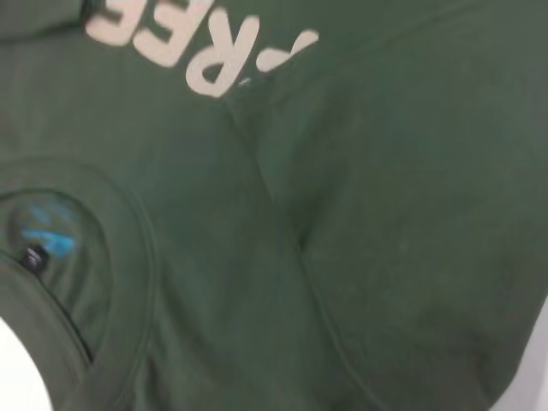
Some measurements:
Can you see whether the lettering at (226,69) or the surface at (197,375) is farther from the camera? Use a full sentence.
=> Of the lettering at (226,69) and the surface at (197,375), the one farther from the camera is the lettering at (226,69).
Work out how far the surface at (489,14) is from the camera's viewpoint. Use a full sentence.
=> From where the picture was taken, the surface at (489,14) is about 10.4 inches away.
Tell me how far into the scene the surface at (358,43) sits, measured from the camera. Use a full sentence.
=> The surface at (358,43) appears at a camera distance of 11.1 inches.
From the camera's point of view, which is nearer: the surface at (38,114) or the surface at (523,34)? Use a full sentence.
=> Comparing the surface at (38,114) and the surface at (523,34), the smaller distance from the camera belongs to the surface at (523,34).
